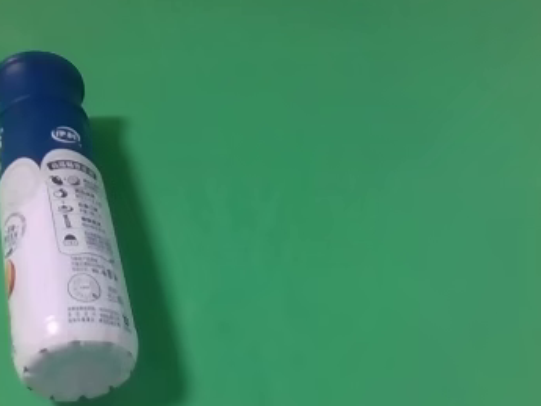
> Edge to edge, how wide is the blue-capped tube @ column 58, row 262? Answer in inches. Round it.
About 2 inches
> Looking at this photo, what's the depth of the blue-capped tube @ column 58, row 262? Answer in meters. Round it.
About 0.38 meters
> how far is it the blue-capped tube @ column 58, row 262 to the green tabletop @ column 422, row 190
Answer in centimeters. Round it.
About 20 centimeters
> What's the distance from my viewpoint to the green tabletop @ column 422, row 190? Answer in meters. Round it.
About 0.48 meters
